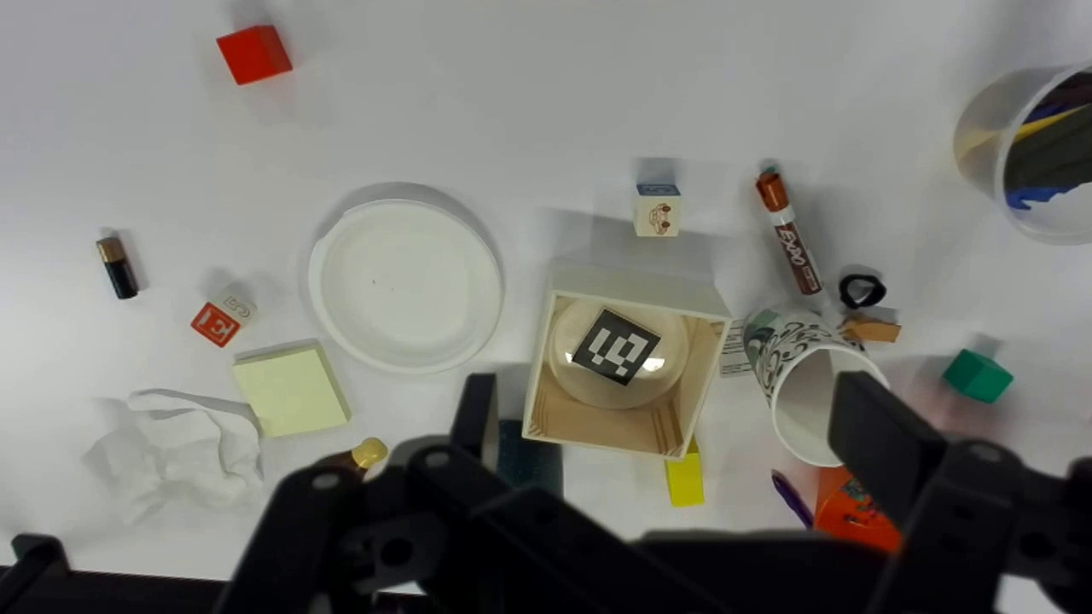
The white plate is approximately 154 mm in width.
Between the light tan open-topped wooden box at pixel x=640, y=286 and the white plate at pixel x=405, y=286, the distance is 188 mm.
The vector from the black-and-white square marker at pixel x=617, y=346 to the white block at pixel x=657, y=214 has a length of 127 mm.
